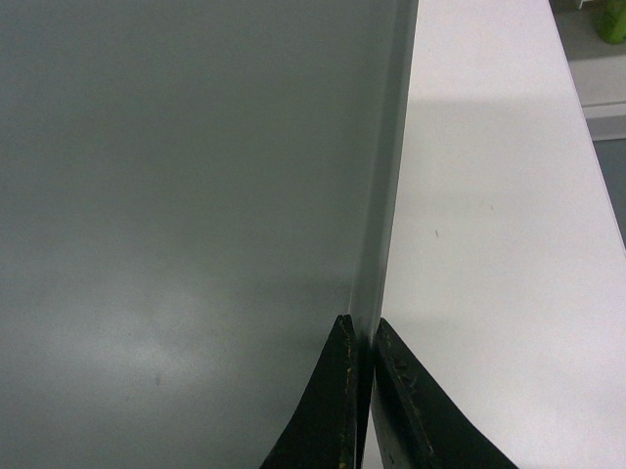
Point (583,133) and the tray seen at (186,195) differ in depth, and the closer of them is the tray seen at (186,195).
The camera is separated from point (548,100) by two hundred sixty-eight millimetres.
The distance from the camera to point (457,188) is two hundred fifty-three millimetres.
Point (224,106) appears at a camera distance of one hundred thirty-eight millimetres.
